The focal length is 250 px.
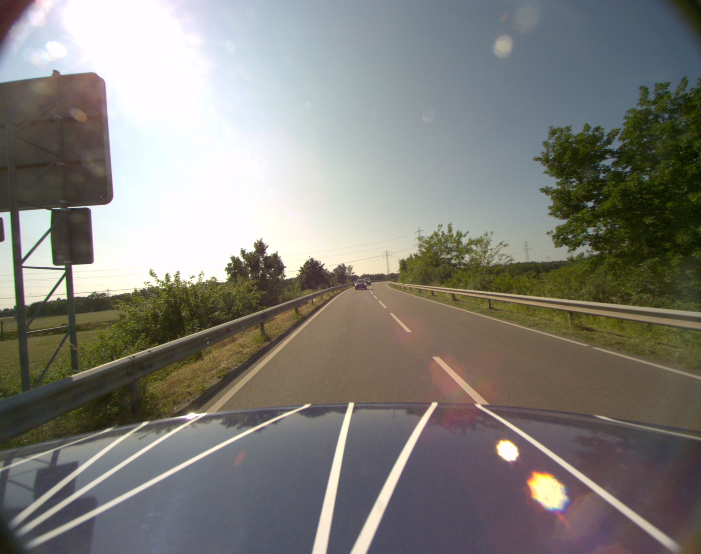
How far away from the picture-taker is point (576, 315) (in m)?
6.18

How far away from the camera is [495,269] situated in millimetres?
19673

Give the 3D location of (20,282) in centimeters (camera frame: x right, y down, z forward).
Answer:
(-376, 3, 279)

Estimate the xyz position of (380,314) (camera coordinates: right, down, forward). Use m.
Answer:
(1.30, 1.59, 11.19)

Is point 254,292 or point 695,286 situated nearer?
point 695,286

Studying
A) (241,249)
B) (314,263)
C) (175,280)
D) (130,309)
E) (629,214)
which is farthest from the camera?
(314,263)

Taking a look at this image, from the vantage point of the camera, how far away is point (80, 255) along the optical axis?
3.24 m

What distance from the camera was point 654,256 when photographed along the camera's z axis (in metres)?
7.60

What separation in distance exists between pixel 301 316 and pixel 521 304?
8.55 metres

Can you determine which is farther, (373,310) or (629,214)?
(373,310)

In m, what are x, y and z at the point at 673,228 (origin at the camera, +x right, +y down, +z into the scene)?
(9.88, -1.57, 7.55)

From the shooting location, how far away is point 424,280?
29.2 meters

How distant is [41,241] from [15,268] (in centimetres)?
61

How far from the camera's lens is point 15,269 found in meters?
2.74

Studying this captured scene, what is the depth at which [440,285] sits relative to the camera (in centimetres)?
2379

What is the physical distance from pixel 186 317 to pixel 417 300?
13.7 meters

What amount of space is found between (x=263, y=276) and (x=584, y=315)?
18855 mm

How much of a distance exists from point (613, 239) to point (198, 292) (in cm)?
1597

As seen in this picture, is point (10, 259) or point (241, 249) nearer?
point (10, 259)

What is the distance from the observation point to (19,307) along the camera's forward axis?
2.73 m

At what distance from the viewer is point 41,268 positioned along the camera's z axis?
10.4 ft

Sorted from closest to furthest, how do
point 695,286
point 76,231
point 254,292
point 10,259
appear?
point 10,259 < point 76,231 < point 695,286 < point 254,292

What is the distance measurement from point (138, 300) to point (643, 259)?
18212mm
